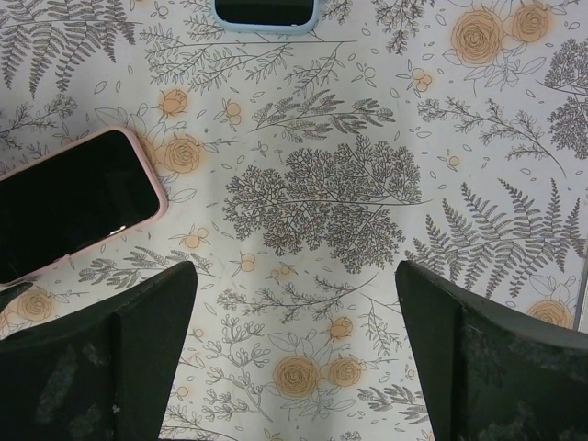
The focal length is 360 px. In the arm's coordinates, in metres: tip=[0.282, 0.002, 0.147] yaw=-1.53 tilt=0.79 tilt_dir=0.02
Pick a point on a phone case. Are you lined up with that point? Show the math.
Phone case: at (162, 197)
Where the gripper would land if lowered vertically: (293, 234)
Gap right in the picture ≈ -0.100 m
Gap up in the picture ≈ 0.031 m
Picture right, in the arm's axes = (cos(yaw), sin(yaw)) = (cos(-1.53), sin(-1.53)) = (0.041, -0.999)
Picture up, in the arm's axes = (-sin(yaw), cos(yaw)) = (0.999, 0.041)
Move = gap right × picture right + gap up × picture up = -0.100 × (0.041, -0.999) + 0.031 × (0.999, 0.041) = (0.027, 0.101) m
Goal = tip + move = (0.282, 0.002) + (0.027, 0.101) = (0.309, 0.103) m
Distance to move = √(0.027² + 0.101²) = 0.105 m
Lined up (within 0.02 m)? 0.105 ≥ 0.02, so no
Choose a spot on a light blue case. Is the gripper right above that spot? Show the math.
Light blue case: at (305, 28)
Where the gripper would land if lowered vertically: (293, 234)
Gap right in the picture ≈ 0.010 m
Gap up in the picture ≈ 0.151 m
Picture right, in the arm's axes = (cos(yaw), sin(yaw)) = (cos(-1.53), sin(-1.53)) = (0.041, -0.999)
Picture up, in the arm's axes = (-sin(yaw), cos(yaw)) = (0.999, 0.041)
Move = gap right × picture right + gap up × picture up = 0.010 × (0.041, -0.999) + 0.151 × (0.999, 0.041) = (0.151, -0.004) m
Goal = tip + move = (0.282, 0.002) + (0.151, -0.004) = (0.433, -0.002) m
Distance to move = √(0.151² + (-0.004)²) = 0.151 m
Lined up (within 0.02 m)? 0.151 ≥ 0.02, so no
